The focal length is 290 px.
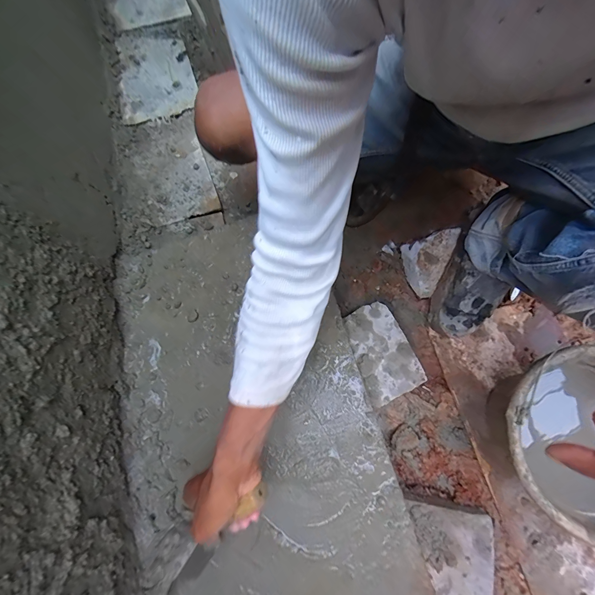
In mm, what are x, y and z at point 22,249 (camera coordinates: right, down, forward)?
(-416, -72, 434)

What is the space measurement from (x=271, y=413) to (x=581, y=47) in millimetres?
441

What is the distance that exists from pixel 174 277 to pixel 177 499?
0.437 meters

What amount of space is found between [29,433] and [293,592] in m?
0.471

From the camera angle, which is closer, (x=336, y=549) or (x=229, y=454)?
(x=229, y=454)

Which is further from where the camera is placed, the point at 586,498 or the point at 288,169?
the point at 586,498

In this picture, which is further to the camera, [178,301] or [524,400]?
[178,301]

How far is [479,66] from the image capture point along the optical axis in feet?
0.714

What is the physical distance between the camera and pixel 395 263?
67.9 centimetres

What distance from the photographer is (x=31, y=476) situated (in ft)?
1.158

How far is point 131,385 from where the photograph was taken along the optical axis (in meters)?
0.576

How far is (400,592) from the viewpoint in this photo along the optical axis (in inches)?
17.97

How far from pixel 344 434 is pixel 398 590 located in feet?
0.792

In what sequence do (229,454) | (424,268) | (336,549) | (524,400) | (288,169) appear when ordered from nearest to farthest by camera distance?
1. (288,169)
2. (229,454)
3. (524,400)
4. (336,549)
5. (424,268)

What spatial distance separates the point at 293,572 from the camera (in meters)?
0.478

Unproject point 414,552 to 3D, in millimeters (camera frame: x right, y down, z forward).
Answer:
(189, 412, 464)

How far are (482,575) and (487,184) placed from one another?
0.795m

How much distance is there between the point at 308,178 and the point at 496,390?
1.972 ft

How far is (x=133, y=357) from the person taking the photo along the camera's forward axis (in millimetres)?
597

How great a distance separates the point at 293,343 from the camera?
345mm

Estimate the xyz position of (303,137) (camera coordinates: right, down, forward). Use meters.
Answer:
(0.004, -0.116, 0.209)

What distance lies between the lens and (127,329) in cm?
61.5

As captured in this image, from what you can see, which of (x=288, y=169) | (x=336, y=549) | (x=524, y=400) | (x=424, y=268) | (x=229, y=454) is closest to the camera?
(x=288, y=169)
